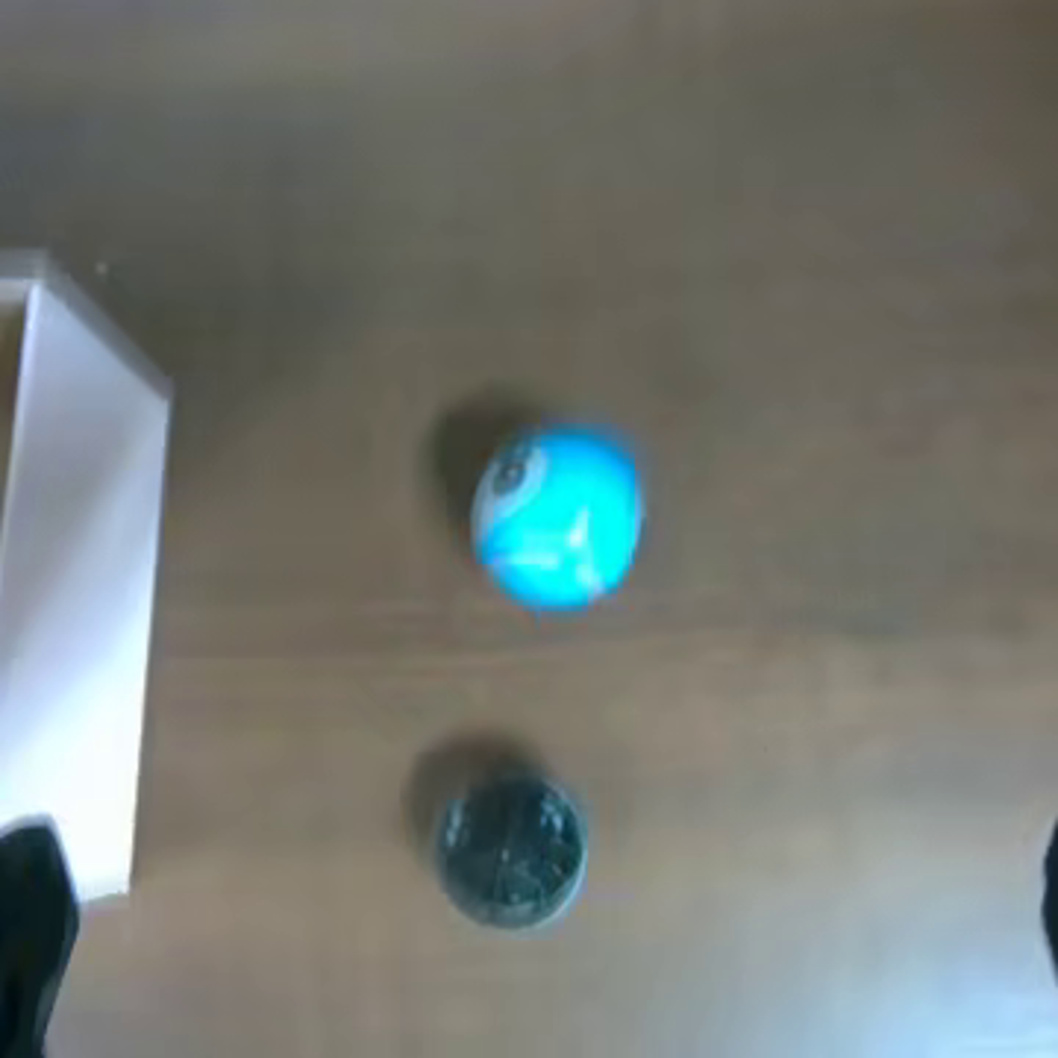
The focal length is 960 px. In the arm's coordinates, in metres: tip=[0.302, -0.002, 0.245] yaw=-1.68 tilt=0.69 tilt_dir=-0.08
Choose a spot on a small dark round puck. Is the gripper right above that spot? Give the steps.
Small dark round puck: at (512, 827)
Where the gripper would land: (548, 811)
Error right in the picture ≈ -0.011 m
Error up in the picture ≈ -0.005 m
Picture right, in the arm's axes = (cos(yaw), sin(yaw)) = (cos(-1.68), sin(-1.68)) = (-0.109, -0.994)
Picture up, in the arm's axes = (-sin(yaw), cos(yaw)) = (0.994, -0.109)
Move = error right × picture right + error up × picture up = -0.011 × (-0.109, -0.994) + (-0.005) × (0.994, -0.109) = (-0.004, 0.011) m
New position = tip + move = (0.302, -0.002) + (-0.004, 0.011) = (0.298, 0.009) m
Distance to move = √((-0.004)² + 0.011²) = 0.012 m
Lined up (within 0.02 m)? 0.012 < 0.02, so yes
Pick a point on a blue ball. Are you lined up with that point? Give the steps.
Blue ball: at (556, 518)
Where the gripper would land: (548, 811)
Error right in the picture ≈ 0.003 m
Error up in the picture ≈ 0.093 m
Picture right, in the arm's axes = (cos(yaw), sin(yaw)) = (cos(-1.68), sin(-1.68)) = (-0.109, -0.994)
Picture up, in the arm's axes = (-sin(yaw), cos(yaw)) = (0.994, -0.109)
Move = error right × picture right + error up × picture up = 0.003 × (-0.109, -0.994) + 0.093 × (0.994, -0.109) = (0.092, -0.013) m
New position = tip + move = (0.302, -0.002) + (0.092, -0.013) = (0.394, -0.015) m
Distance to move = √(0.092² + (-0.013)²) = 0.093 m
Lined up (within 0.02 m)? 0.093 ≥ 0.02, so no
